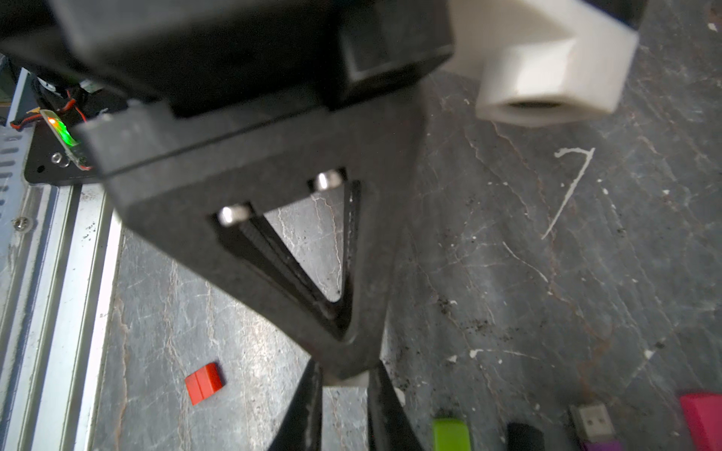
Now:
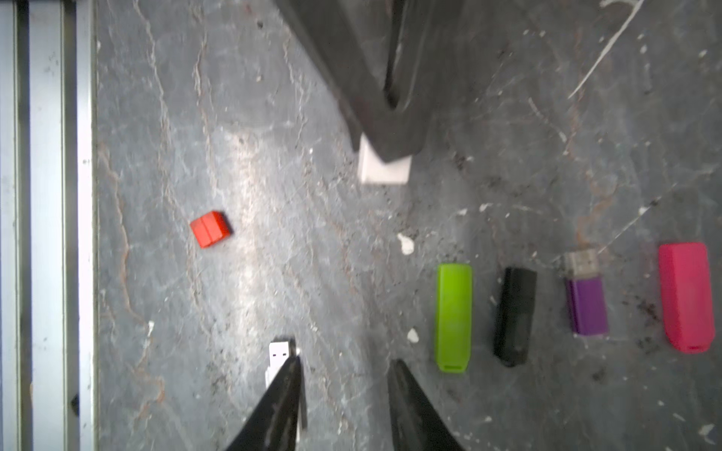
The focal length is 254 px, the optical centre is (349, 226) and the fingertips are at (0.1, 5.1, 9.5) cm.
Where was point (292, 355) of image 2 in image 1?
out of view
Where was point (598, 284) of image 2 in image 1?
[618, 447]
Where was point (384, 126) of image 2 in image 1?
[335, 356]
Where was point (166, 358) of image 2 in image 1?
out of view
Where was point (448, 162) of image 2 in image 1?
[432, 306]
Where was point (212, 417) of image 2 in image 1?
out of view
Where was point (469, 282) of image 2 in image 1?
[467, 444]
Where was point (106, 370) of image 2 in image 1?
out of view
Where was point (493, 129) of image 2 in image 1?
[473, 272]
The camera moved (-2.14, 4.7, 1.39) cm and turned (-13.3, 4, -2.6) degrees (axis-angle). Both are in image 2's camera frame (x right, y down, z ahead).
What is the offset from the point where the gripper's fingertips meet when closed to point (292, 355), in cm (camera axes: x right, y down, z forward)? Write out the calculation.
Match in image 1: out of view, so can't triangulate
Depth ~ 15.7 cm
Right of the camera ~ -3.5 cm
Down from the camera ~ 7.5 cm
From the fingertips = (right, down, depth) - fingertips = (-3.5, 7.5, 15.7) - (0.1, 5.1, 9.5) = (-3.6, 2.4, 6.2) cm
Between the fingers? no
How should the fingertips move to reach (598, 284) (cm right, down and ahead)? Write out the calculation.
Match in image 1: (618, 447)
Lens distortion: small, but non-square pixels can throw off triangulation
Depth ~ 14.6 cm
Right of the camera ~ 14.4 cm
Down from the camera ~ 3.2 cm
From the fingertips = (right, down, depth) - fingertips = (14.4, 3.2, 14.6) - (0.1, 5.1, 9.5) = (14.3, -1.9, 5.1) cm
Between the fingers? no
